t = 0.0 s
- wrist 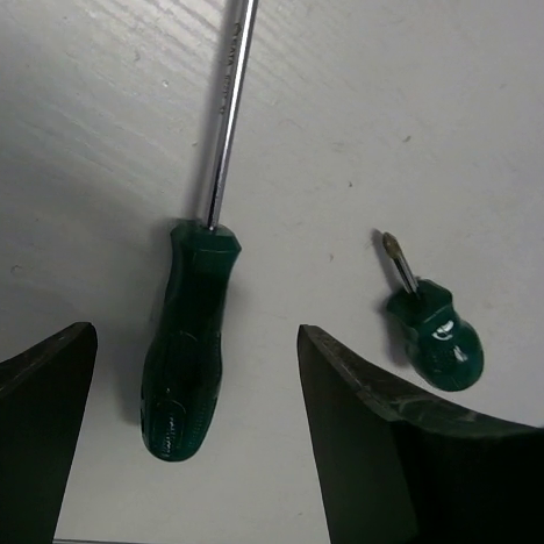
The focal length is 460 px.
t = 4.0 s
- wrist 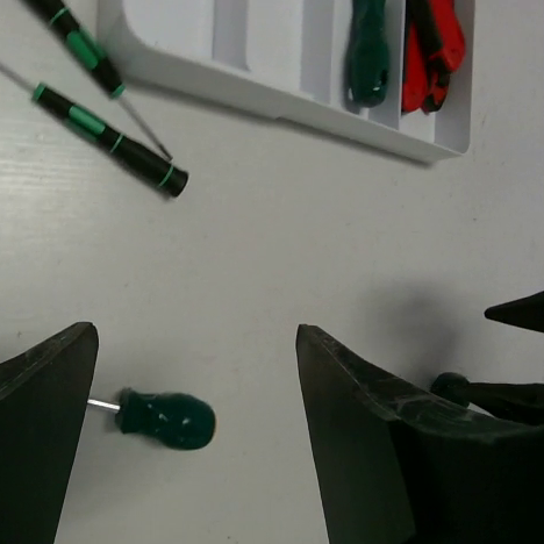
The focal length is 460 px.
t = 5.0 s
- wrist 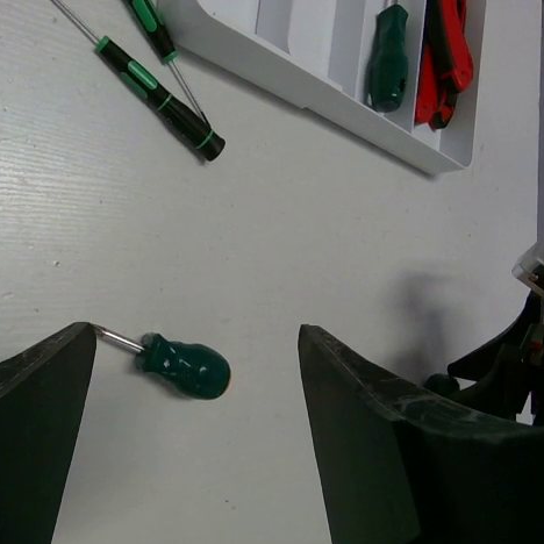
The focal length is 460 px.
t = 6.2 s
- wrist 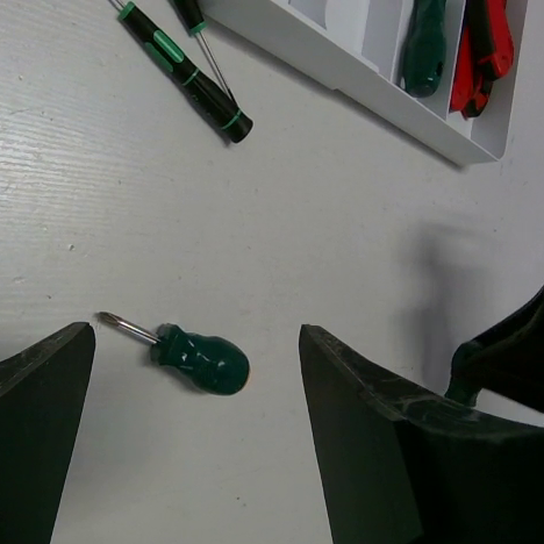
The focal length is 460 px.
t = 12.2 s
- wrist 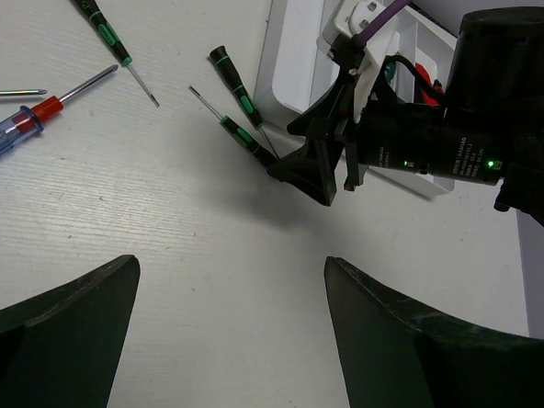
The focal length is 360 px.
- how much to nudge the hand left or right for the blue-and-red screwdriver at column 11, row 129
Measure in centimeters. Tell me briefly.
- From here, 18.1 cm left.
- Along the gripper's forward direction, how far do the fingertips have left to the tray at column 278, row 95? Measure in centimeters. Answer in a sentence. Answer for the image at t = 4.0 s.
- That'd be 20.1 cm.
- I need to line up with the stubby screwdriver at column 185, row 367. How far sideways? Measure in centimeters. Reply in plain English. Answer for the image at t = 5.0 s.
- Roughly 1.1 cm left for the stubby screwdriver at column 185, row 367.
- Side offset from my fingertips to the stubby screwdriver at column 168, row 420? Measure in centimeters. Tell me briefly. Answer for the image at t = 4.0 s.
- Should be 2.0 cm left.
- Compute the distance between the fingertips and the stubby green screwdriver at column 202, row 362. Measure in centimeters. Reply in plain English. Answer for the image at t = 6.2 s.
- Around 11.8 cm to the stubby green screwdriver at column 202, row 362.
